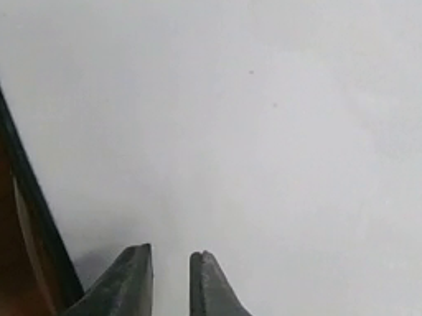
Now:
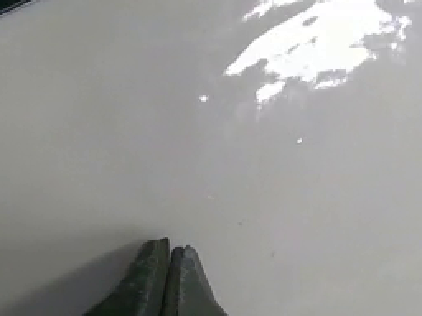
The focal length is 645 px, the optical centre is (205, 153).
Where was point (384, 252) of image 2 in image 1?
out of view
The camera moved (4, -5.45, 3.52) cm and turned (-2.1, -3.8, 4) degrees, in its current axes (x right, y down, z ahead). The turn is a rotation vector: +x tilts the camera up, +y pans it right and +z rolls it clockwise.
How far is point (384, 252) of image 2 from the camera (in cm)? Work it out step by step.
Match in image 1: out of view, so can't triangulate
Depth ≈ 17.9 cm
